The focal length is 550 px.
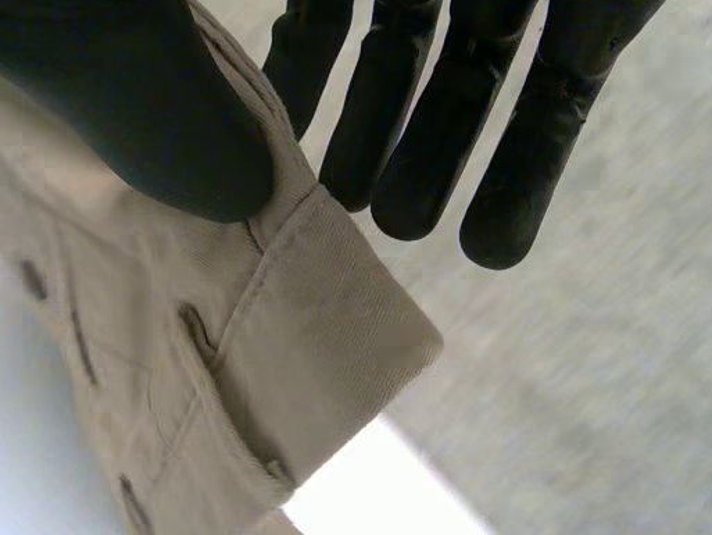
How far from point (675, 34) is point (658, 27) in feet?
0.059

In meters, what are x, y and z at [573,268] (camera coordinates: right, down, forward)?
(0.245, 0.001, 0.628)

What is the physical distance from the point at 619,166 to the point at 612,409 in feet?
0.876

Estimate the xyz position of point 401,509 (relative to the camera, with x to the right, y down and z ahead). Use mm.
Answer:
(50, 268, 616)

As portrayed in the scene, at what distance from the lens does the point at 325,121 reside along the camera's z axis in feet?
2.426

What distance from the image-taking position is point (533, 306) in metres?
0.647

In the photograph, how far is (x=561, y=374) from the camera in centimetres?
63.9

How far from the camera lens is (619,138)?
60.3 centimetres

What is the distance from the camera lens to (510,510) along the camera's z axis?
66.9 centimetres

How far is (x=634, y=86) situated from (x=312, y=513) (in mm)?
560

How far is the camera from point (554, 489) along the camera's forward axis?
649mm

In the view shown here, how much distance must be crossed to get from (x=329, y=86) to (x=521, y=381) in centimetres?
44.9

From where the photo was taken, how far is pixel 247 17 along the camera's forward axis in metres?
0.779

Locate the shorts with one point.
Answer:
[306, 341]

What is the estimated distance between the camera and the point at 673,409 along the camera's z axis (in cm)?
59.6
